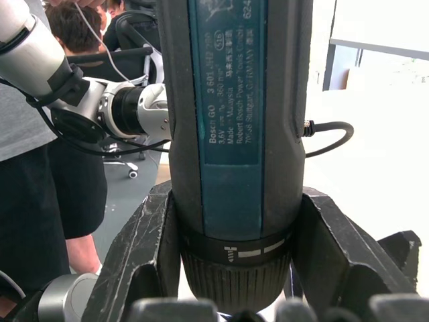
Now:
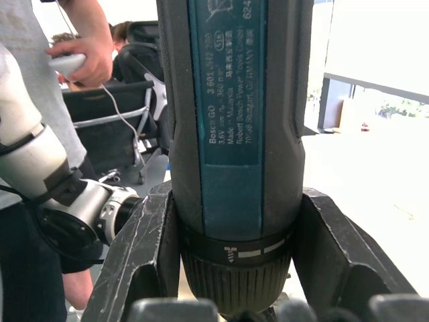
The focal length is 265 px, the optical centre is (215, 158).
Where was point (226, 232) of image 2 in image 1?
on the gripper
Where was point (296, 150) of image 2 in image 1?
on the gripper
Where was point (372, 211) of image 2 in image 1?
[387, 157]
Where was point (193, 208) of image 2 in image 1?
on the gripper
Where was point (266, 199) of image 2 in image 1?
on the gripper
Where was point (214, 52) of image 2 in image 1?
moved
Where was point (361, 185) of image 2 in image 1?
[374, 135]
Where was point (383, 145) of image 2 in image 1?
[394, 103]
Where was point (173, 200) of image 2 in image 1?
on the gripper
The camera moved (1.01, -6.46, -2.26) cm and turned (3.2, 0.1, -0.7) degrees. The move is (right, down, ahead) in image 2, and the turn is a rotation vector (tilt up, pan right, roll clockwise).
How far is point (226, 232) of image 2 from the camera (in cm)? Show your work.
Match in image 1: it moves with the camera, so can't triangulate
Estimated depth ≈ 6.9 cm
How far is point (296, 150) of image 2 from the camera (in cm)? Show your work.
Match in image 1: it moves with the camera, so can't triangulate
Estimated depth ≈ 6.4 cm
